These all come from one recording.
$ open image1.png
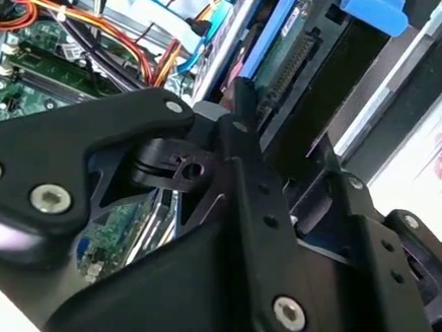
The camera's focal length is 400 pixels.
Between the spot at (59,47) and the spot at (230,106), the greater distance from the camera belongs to the spot at (59,47).
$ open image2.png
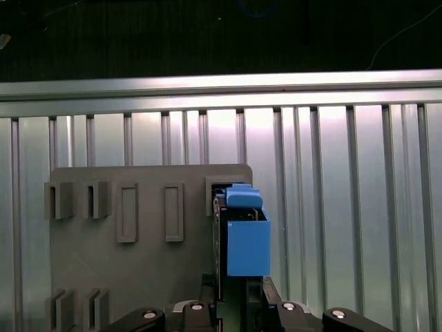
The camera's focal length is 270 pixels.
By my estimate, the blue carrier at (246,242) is 124 mm from the camera.
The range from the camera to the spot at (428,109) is 296 mm.
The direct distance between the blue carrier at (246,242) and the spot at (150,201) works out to 174 mm.
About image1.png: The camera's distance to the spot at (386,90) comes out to 197 mm.
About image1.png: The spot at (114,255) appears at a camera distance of 457 mm.
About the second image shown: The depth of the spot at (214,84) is 288 mm.
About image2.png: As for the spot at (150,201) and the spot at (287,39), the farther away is the spot at (287,39).
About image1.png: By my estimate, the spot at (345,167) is 215 mm from the camera.
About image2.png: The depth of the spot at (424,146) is 297 mm.
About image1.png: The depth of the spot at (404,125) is 201 mm.
